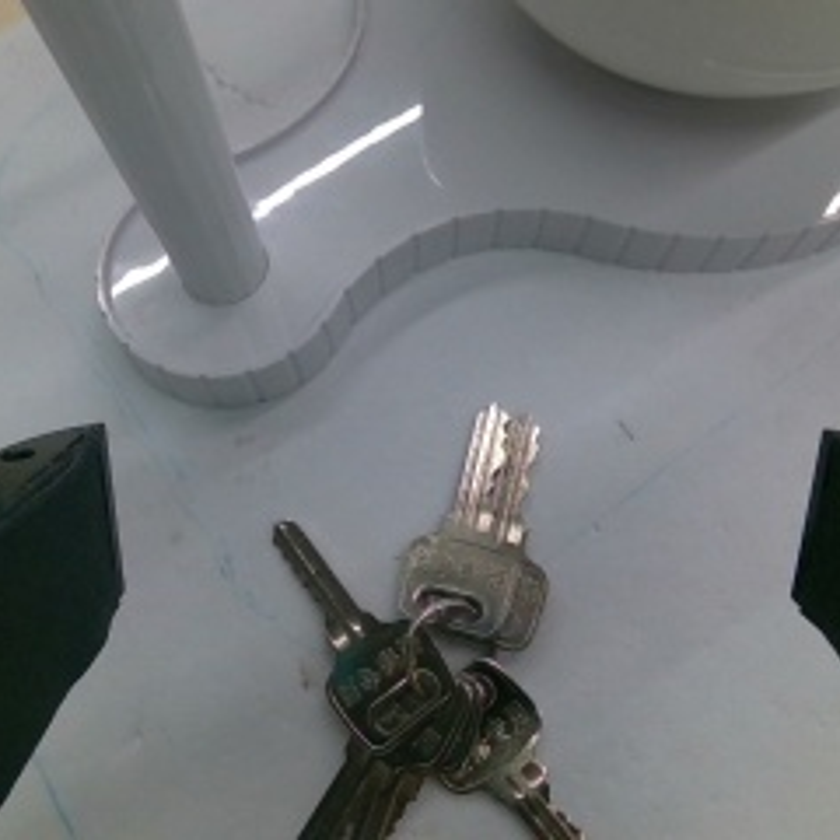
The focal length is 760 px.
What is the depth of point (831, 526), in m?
0.092
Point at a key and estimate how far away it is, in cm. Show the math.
Pixel: (467, 561)
Opposite edges: (456, 632), (528, 416)
Size in the image = √((528 − 456)² + (632 − 416)²) = 228 px
Real size ≈ 5.1 cm
Distance from the camera = focal length × real size ÷ size in the image = 760 × 5.1 ÷ 228 = 17.0 cm
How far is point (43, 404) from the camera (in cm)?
18.1
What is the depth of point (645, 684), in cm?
15.7
